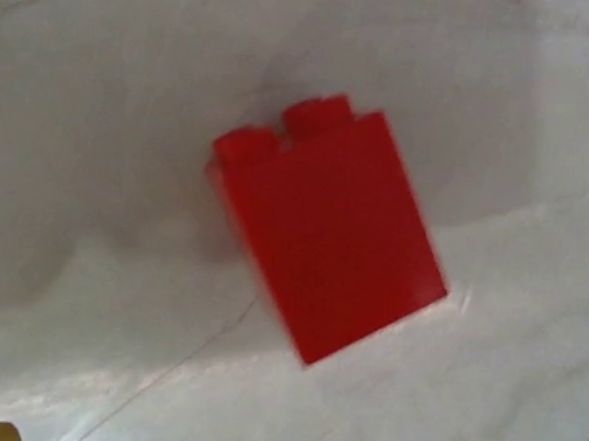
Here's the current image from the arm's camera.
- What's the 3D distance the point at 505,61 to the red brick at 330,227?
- Estimated: 68 mm.
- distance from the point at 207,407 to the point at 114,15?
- Roughly 87 mm.
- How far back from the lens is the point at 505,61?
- 153 mm or so.
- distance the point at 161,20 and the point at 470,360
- It comes to 109 mm.
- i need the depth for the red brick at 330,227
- 118 mm, roughly.
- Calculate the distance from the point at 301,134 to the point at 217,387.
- My estimate is 62 mm.
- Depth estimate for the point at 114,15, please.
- Around 131 mm.
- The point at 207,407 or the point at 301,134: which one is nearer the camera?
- That would be the point at 301,134.
